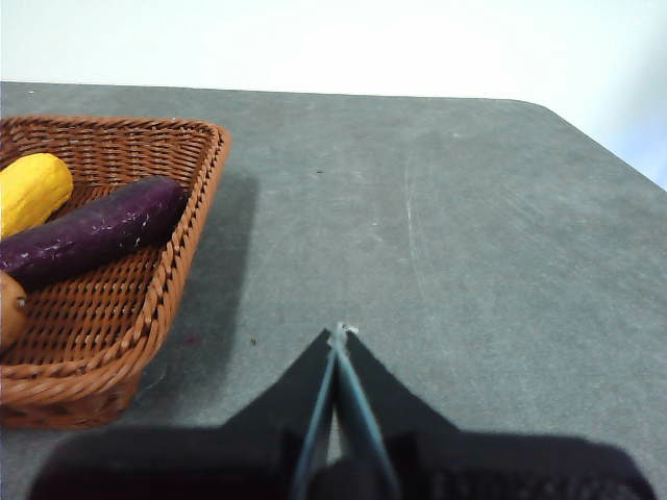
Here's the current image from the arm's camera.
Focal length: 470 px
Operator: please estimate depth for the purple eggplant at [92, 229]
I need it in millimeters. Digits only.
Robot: 290
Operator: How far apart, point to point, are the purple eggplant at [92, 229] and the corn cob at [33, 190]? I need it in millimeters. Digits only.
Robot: 73
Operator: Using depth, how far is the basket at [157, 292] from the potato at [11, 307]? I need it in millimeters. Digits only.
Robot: 69
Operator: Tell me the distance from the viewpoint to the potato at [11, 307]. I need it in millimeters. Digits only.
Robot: 219
